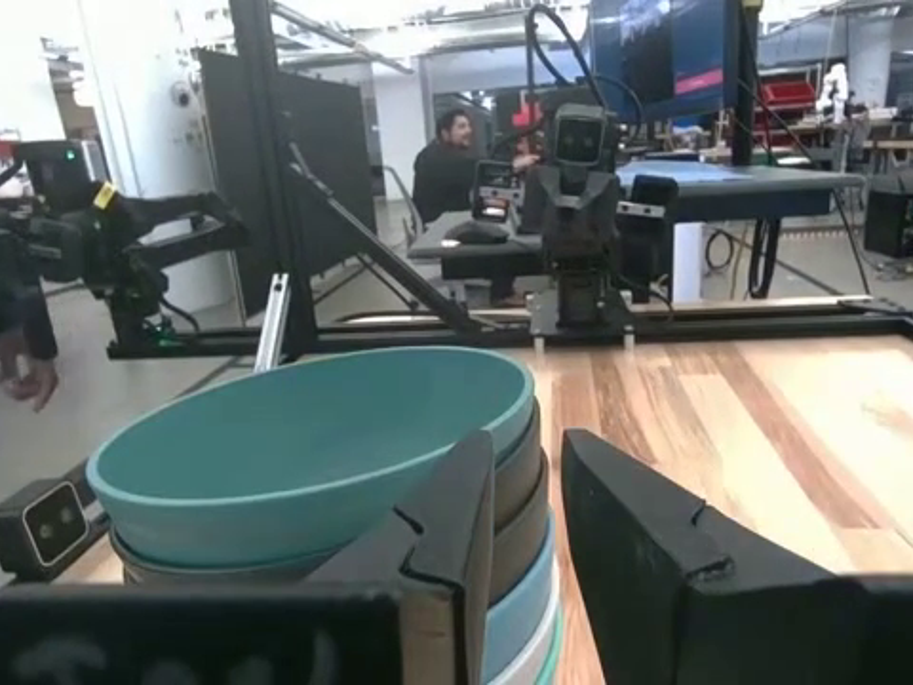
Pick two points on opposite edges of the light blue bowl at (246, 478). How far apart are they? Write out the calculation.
True size ≈ 12.1 cm
Edges: (101, 502), (531, 411)
Apparent size = sqrt((531 - 101)^2 + (502 - 411)^2) = 440 px
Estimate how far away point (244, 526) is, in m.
0.15
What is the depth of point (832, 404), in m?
0.56
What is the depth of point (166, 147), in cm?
384.7
